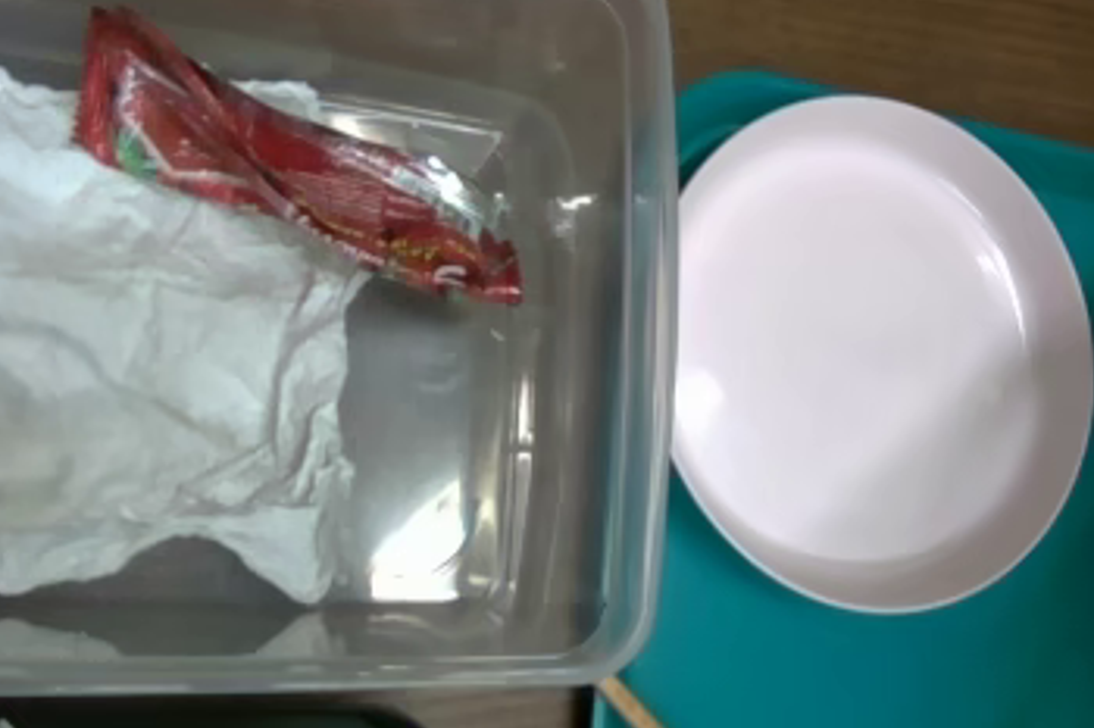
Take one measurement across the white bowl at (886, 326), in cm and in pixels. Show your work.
Physical size ≈ 18.8 cm
Edges: (875, 611), (895, 105)
Size in pixels = √((895 - 875)² + (611 - 105)²) = 506 px
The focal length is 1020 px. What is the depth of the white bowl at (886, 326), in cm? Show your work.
Depth = focal length × physical size / size in pixels = 1020 × 18.8 / 506 = 37.9 cm
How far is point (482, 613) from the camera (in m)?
0.34
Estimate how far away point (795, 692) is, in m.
0.37
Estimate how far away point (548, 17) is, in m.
0.28
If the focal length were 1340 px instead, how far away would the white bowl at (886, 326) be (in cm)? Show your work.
Depth = focal length × physical size / size in pixels = 1340 × 18.8 / 506 = 49.8 cm
